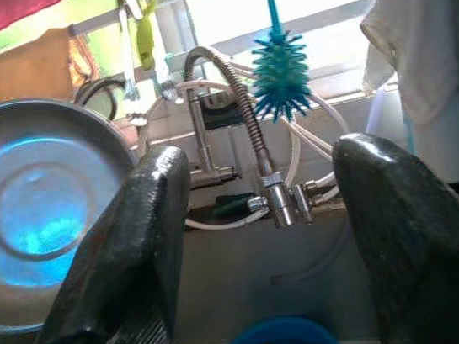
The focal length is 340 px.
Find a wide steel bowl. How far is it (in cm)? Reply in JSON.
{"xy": [40, 166], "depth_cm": 31.9}
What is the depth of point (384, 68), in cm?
43.3
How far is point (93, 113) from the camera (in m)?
0.315
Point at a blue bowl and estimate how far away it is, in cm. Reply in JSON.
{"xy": [290, 334], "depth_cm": 49.4}
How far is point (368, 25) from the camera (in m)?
0.354
